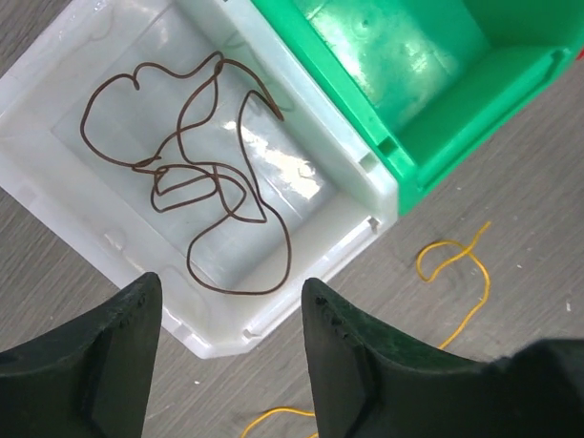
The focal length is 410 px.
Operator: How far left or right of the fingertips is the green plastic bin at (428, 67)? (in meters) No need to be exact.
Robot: 0.12 meters to the right
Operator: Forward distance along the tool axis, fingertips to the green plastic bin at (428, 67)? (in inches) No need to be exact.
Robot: 6 inches
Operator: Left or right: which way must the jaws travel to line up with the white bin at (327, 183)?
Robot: Right
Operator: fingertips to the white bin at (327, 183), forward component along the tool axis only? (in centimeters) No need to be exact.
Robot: 10 centimeters
